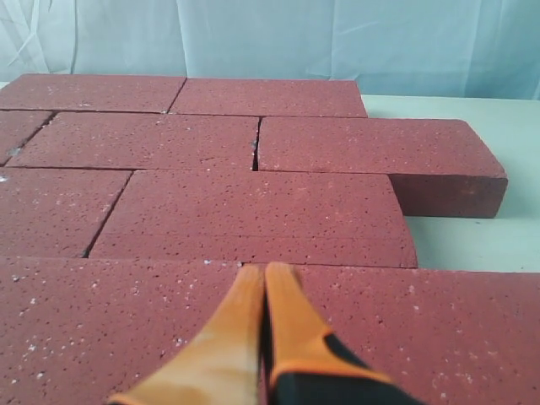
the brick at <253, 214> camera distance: 342 mm
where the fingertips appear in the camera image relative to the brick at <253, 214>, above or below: below
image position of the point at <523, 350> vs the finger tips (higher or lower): lower
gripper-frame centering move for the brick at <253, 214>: 9 mm left; 71 mm down
